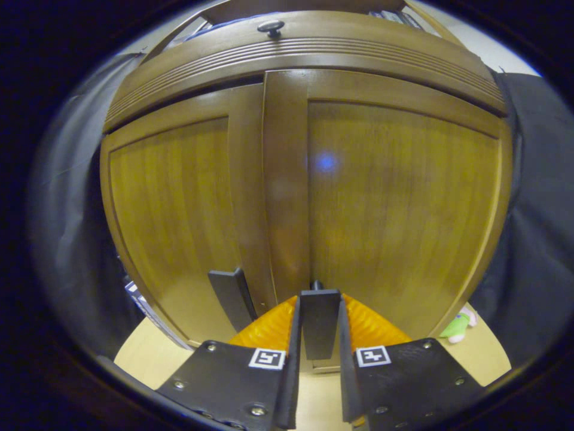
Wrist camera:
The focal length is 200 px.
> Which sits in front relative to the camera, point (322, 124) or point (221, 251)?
point (322, 124)
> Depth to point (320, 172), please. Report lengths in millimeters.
about 132 mm
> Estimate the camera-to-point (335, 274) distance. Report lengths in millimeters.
about 162 mm
